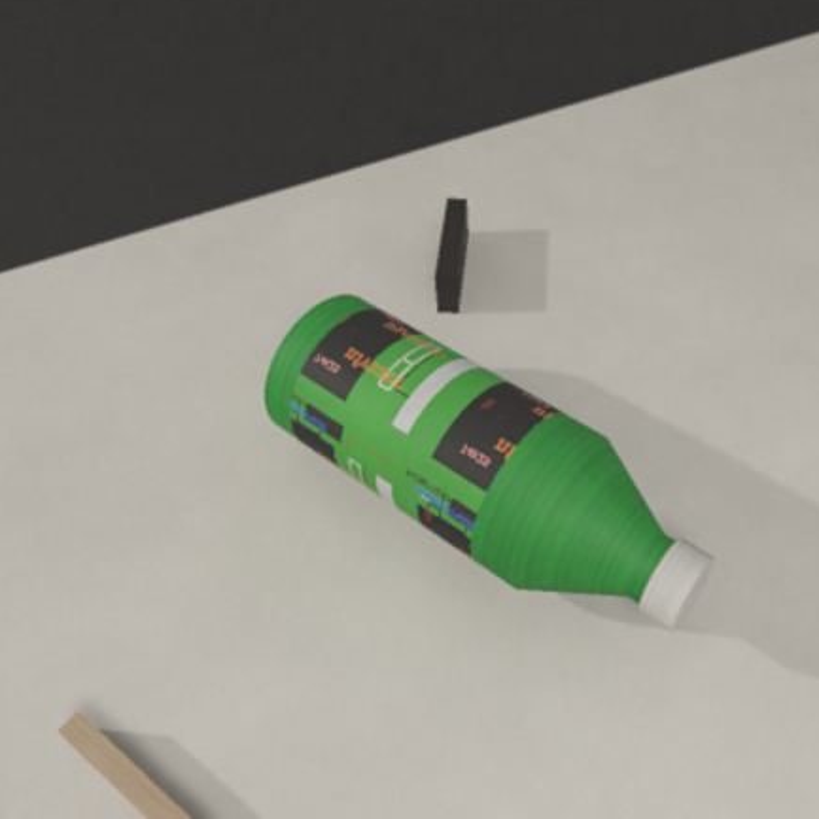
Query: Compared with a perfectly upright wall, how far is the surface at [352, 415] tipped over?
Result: 42°
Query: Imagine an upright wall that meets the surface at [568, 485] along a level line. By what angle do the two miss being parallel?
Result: 59°
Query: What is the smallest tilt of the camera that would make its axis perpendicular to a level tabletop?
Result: 40°
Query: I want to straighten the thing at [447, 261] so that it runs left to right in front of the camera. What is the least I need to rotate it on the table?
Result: 83°
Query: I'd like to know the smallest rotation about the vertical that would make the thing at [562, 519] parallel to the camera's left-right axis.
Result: 41°
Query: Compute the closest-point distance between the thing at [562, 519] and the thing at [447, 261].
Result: 4.6 cm
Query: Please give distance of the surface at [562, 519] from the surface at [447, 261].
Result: 18.0 cm
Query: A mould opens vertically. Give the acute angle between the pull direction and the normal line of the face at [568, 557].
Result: 63°
